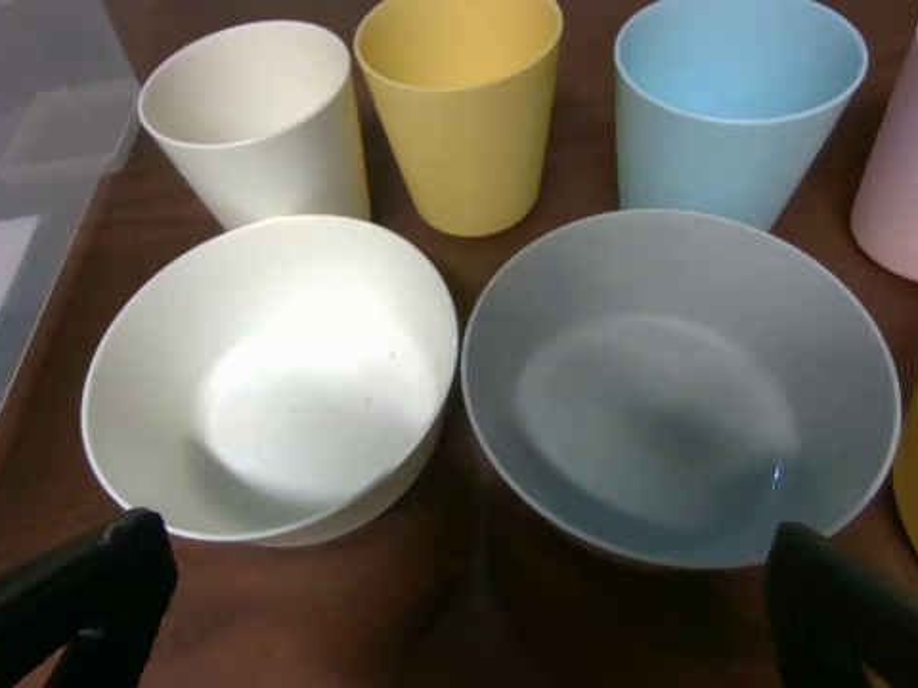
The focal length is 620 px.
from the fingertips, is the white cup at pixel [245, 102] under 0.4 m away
yes

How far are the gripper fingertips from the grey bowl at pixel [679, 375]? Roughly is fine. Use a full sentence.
The distance from the fingertips to the grey bowl at pixel [679, 375] is 16 cm.

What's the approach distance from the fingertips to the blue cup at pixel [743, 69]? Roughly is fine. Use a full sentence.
In the pointing direction, the distance still to close between the jaws and the blue cup at pixel [743, 69] is 18 cm.

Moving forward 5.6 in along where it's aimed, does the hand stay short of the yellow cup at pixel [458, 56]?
yes

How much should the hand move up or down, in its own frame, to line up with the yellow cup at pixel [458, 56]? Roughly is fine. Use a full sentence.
In the end effector's frame, the vertical correction needed to align with the yellow cup at pixel [458, 56] is 7 cm up.

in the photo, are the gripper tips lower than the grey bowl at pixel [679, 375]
Yes.

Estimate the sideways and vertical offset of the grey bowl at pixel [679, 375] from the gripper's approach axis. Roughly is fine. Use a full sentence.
In the tool frame, pointing the fingers straight at the grey bowl at pixel [679, 375] calls for a shift of 8 cm to the right and 3 cm down.

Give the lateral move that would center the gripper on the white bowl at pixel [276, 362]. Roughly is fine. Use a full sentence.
The off-center distance of the white bowl at pixel [276, 362] from the gripper centerline is 7 cm to the left.

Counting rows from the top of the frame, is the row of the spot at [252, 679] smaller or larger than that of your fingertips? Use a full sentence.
The row number is larger for the spot at [252, 679].

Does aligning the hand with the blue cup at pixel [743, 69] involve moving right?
yes

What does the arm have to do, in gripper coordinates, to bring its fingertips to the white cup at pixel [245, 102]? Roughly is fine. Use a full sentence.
In the end effector's own frame, reaching the white cup at pixel [245, 102] takes a move of 9 cm to the left, 6 cm up and 20 cm forward.

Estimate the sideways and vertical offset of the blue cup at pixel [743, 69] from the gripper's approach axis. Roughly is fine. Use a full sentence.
Aligning the claw with the blue cup at pixel [743, 69] in the gripper's frame takes 11 cm to the right and 7 cm up.

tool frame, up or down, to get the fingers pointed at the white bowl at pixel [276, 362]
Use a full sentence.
For pointing at the white bowl at pixel [276, 362], the required vertical shift in the gripper's own frame is down.

